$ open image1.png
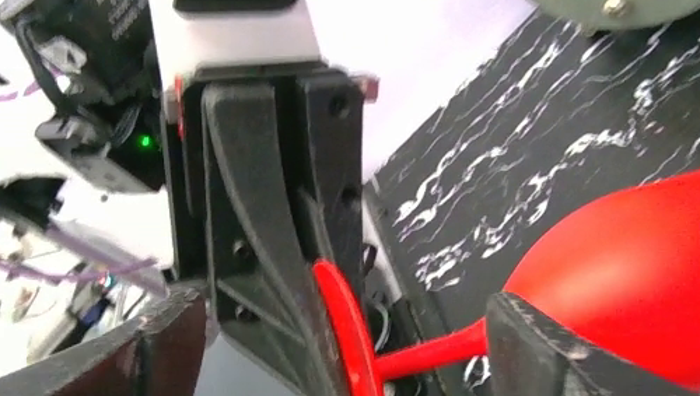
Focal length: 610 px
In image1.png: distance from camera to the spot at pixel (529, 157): 601 mm
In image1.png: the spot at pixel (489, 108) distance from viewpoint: 703 mm
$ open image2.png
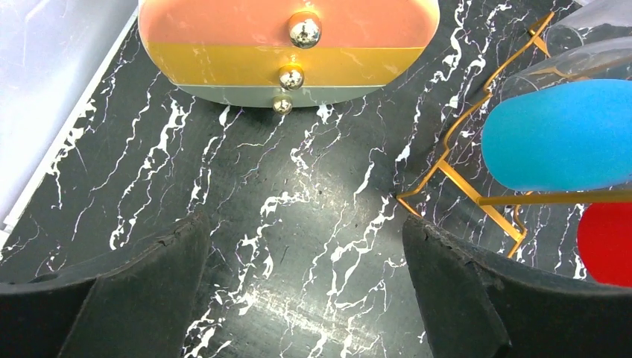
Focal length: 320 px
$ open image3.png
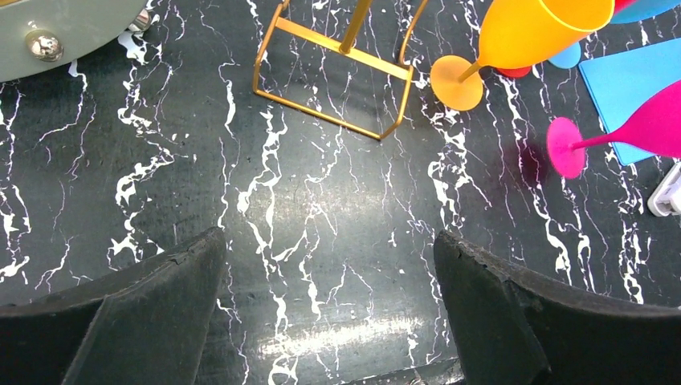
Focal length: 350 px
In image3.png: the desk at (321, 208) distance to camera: 360 mm
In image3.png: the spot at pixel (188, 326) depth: 111 mm
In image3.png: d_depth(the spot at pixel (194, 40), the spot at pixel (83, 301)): 289 mm
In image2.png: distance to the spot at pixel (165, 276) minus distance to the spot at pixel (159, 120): -286 mm
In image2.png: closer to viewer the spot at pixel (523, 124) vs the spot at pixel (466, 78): the spot at pixel (523, 124)
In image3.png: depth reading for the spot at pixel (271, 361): 320 mm
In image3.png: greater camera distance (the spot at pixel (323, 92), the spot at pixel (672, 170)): the spot at pixel (672, 170)
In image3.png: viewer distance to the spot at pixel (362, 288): 354 mm
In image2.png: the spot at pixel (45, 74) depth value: 340 mm
